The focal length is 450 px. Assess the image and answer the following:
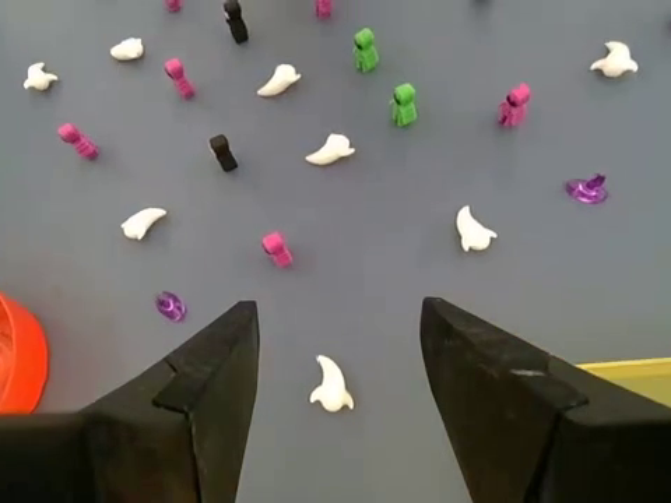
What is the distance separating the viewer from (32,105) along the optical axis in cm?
35.4

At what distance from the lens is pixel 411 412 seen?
26.8 cm

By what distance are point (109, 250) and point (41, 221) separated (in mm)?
64

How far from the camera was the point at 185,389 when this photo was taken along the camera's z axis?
0.063 m

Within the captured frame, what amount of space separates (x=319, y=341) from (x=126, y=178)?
188 millimetres

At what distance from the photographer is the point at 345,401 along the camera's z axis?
0.268 meters

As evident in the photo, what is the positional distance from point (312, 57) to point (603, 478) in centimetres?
34.5

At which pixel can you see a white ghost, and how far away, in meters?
[332,384], 0.266 meters

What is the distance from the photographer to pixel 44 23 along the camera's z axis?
38.1cm

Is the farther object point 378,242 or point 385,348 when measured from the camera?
point 378,242

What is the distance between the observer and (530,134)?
31.8 centimetres

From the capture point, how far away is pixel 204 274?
30.0 centimetres

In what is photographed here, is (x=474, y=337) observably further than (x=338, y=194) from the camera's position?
No

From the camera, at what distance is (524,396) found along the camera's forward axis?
0.069 m

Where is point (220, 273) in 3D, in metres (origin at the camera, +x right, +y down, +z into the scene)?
(-0.078, 0.014, 0.300)

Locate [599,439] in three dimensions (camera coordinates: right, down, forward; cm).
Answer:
(3.1, 2.2, 5.6)

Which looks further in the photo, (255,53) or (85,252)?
(255,53)

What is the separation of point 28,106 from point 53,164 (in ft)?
0.214
